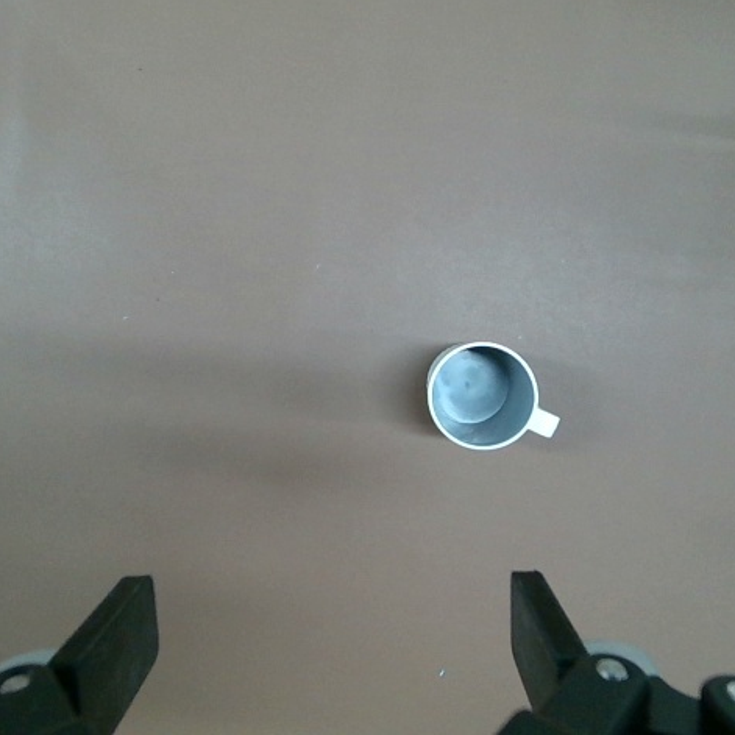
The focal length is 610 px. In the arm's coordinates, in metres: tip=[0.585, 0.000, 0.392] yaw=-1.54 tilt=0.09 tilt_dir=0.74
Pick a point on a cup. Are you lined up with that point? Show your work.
Cup: pixel (481, 384)
Where the gripper would land: (384, 408)
Error right in the image ≈ 0.087 m
Error up in the image ≈ 0.021 m
Image right, in the arm's axes = (cos(yaw), sin(yaw)) = (cos(-1.54), sin(-1.54)) = (0.031, -1.000)
Image up, in the arm's axes = (-sin(yaw), cos(yaw)) = (1.000, 0.031)
Move = error right × image right + error up × image up = 0.087 × (0.031, -1.000) + 0.021 × (1.000, 0.031) = (0.024, -0.086) m
New position = tip + move = (0.585, 0.000) + (0.024, -0.086) = (0.609, -0.086) m
Length of the move = √(0.024² + (-0.086)²) = 0.089 m
Lined up (within 0.02 m)? 0.089 ≥ 0.02, so no
